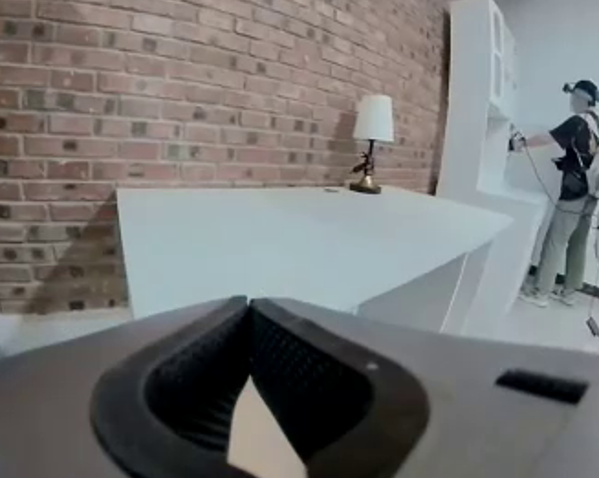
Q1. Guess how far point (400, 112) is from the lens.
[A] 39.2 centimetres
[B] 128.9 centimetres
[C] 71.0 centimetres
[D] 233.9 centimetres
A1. B

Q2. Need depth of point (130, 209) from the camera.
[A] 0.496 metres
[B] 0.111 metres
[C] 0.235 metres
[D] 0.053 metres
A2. A

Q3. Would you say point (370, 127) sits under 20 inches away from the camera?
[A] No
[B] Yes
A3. A

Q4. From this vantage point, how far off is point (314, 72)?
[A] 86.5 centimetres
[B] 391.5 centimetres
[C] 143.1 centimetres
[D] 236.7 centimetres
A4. A

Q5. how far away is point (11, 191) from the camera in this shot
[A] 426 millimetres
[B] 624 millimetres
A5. A

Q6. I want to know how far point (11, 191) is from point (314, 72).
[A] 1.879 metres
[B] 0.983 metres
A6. B

